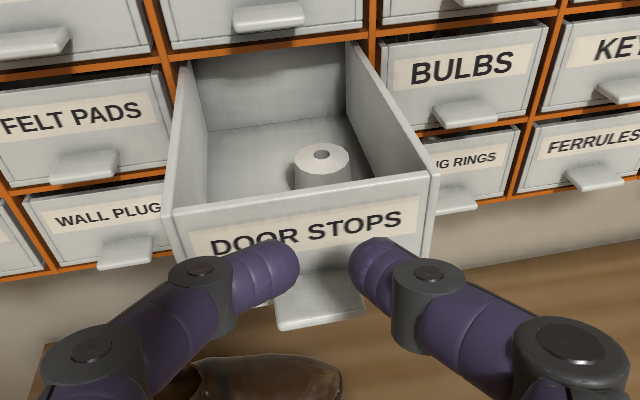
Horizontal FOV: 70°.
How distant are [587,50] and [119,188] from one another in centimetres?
28.2

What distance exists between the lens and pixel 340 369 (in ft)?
1.700

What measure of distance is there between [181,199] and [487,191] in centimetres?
22.9

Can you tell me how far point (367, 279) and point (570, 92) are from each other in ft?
0.753

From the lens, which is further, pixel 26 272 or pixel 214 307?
pixel 26 272

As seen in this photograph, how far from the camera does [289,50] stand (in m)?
0.257

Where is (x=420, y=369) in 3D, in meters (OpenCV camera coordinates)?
(0.113, 0.190, 0.513)

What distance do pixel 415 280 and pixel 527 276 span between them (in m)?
0.564

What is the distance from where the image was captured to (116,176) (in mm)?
262

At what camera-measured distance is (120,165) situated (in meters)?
0.257

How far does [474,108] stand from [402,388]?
350mm

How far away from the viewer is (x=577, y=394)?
2.82 inches

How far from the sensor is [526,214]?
1.884ft

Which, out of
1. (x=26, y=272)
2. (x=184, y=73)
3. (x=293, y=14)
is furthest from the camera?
(x=26, y=272)

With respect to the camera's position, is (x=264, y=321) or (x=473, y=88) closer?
(x=473, y=88)

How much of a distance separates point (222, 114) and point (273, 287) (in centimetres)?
17.4

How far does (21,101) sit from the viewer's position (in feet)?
0.736

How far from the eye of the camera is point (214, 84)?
0.261 metres

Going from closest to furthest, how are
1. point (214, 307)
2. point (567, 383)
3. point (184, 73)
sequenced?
1. point (567, 383)
2. point (214, 307)
3. point (184, 73)

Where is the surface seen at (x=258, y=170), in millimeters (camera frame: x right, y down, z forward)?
(-33, -16, 248)

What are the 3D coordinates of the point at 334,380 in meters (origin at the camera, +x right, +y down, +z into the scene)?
(0.015, 0.188, 0.476)

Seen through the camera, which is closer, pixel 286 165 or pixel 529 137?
pixel 286 165

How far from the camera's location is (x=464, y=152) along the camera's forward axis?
29.5 centimetres
